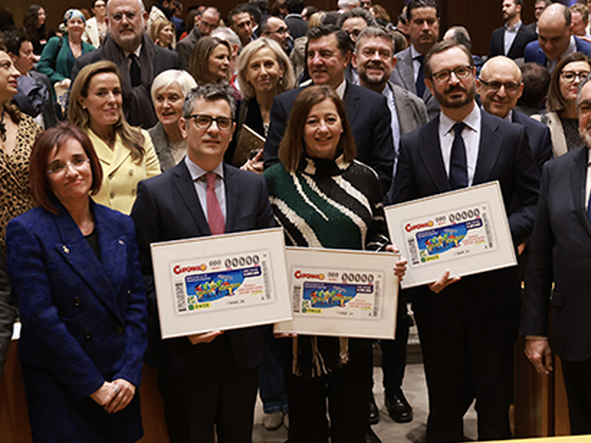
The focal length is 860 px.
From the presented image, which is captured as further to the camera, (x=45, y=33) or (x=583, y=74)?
(x=45, y=33)

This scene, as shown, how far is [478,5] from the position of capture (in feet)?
57.5

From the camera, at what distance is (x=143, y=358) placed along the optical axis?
286 cm

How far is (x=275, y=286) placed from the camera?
2.87 m

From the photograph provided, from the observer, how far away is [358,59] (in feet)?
14.0

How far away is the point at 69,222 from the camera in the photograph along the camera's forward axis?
9.03 feet

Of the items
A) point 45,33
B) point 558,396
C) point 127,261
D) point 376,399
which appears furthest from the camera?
point 45,33

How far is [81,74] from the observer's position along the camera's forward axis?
3.57m

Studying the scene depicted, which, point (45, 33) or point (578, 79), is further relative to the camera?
point (45, 33)

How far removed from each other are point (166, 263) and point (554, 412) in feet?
5.63

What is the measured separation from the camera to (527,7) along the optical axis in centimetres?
1735

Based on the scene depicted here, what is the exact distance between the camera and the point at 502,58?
4040mm

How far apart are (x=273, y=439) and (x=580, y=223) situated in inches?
75.6

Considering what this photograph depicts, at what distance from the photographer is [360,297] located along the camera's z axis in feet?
9.93

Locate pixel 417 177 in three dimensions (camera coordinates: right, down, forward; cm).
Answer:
(48, -17, 335)

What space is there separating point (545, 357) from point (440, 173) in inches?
31.1

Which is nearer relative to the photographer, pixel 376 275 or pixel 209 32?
pixel 376 275

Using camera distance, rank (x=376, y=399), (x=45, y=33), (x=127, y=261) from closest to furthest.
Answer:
(x=127, y=261), (x=376, y=399), (x=45, y=33)

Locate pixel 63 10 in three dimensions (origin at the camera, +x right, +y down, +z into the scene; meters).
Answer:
(-4.49, -4.09, 16.63)

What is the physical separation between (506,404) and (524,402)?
0.52 metres

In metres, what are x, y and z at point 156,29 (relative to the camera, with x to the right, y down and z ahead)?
(-1.16, -1.60, 7.12)

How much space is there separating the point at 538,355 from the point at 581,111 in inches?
35.4

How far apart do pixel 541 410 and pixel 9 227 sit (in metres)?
2.22
